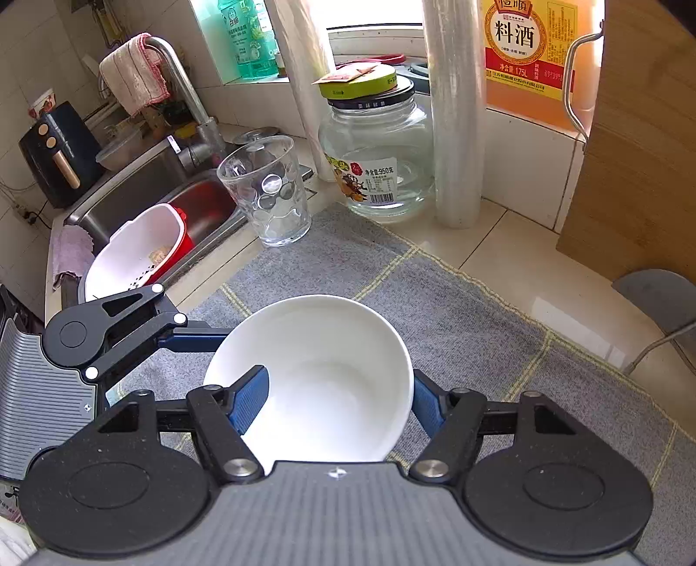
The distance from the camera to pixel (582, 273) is 24.1 centimetres.
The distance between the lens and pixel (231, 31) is 44.0 centimetres.
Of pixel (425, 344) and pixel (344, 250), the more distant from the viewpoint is pixel (344, 250).
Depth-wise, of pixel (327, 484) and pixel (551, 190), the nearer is pixel (327, 484).
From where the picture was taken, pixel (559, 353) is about 20.1 centimetres away.
